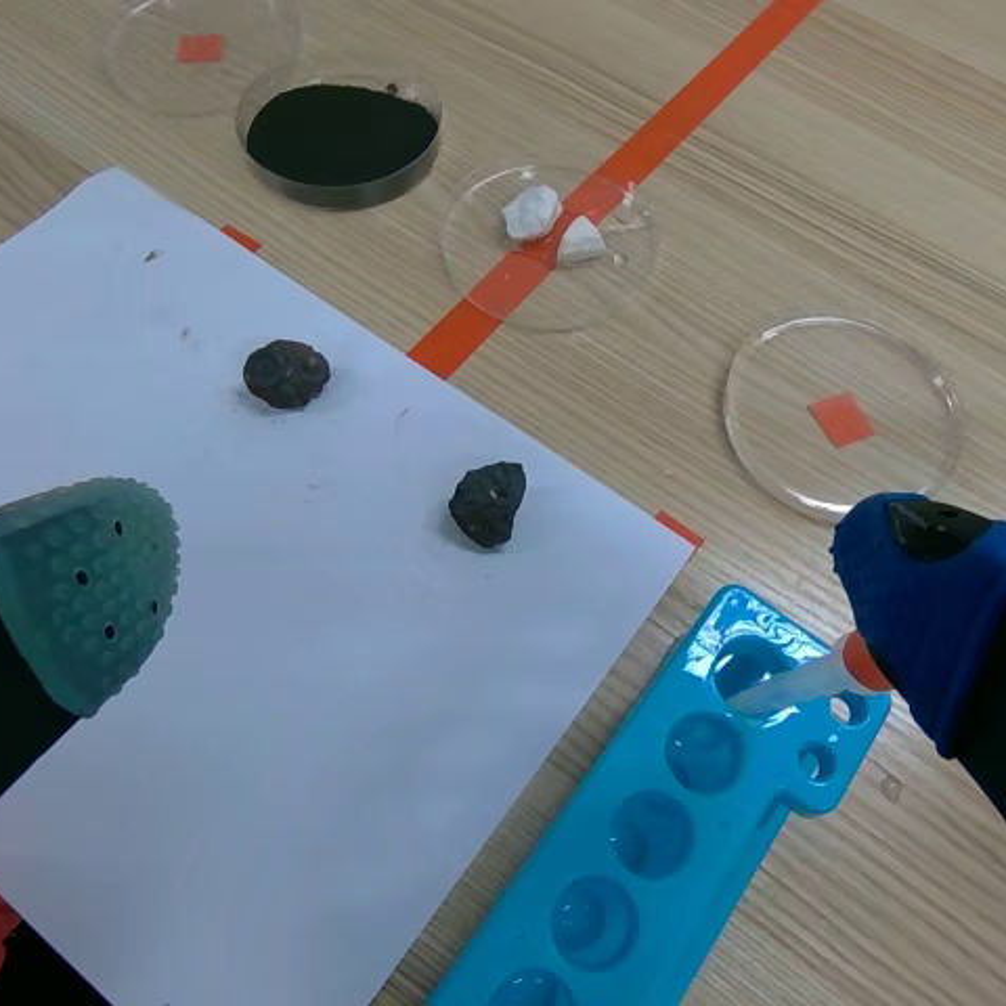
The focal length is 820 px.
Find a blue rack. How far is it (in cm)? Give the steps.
Location: (678, 841)
Edges: (577, 790), (737, 901)
Span in pixels = √((737 − 577)² + (901 − 790)²) = 195 px
Real span ≈ 5.0 cm
Depth = focal length × real span ÷ span in pixels = 820 × 5.0 ÷ 195 = 21.0 cm
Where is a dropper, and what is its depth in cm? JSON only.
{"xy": [824, 680], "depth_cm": 17.0}
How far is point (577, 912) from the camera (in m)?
0.221
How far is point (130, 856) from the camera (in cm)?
23.2
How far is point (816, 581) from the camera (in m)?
0.283
